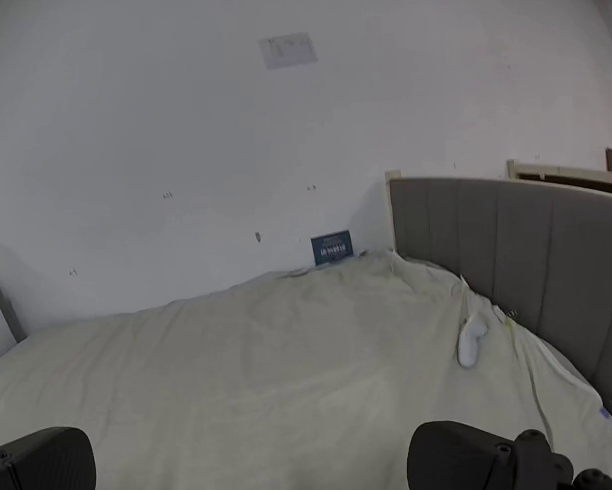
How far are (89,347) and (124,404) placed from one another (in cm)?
49.0

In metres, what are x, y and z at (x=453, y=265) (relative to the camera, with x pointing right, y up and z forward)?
(0.425, -0.045, 0.754)

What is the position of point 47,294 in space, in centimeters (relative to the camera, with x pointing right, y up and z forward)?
(-140.6, -22.3, 108.5)

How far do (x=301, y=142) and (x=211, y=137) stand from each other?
0.38 metres

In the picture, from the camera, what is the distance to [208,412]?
0.45 m

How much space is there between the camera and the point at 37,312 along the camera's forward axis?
1088 mm

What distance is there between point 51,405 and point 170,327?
47.4 centimetres

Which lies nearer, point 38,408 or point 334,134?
point 38,408

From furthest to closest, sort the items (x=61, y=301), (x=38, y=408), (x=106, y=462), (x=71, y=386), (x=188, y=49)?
(x=61, y=301), (x=188, y=49), (x=71, y=386), (x=38, y=408), (x=106, y=462)

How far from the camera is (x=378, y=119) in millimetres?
1190

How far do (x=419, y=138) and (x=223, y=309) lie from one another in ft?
3.73

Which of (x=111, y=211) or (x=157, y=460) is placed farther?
(x=111, y=211)

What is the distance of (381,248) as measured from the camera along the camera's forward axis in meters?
1.30

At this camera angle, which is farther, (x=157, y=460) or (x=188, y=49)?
(x=188, y=49)

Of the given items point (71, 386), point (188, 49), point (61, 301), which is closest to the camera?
point (71, 386)

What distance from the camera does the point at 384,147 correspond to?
1.22m

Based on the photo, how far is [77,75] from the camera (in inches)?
35.99

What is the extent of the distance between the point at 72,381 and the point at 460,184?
3.982 ft

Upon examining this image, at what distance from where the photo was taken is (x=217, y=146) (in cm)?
111.7

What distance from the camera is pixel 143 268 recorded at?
1.16 meters

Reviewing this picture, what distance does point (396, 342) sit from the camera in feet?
1.85

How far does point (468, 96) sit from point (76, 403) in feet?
6.52

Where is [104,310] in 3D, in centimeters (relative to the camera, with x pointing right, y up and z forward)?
(-102.1, -31.0, 115.7)
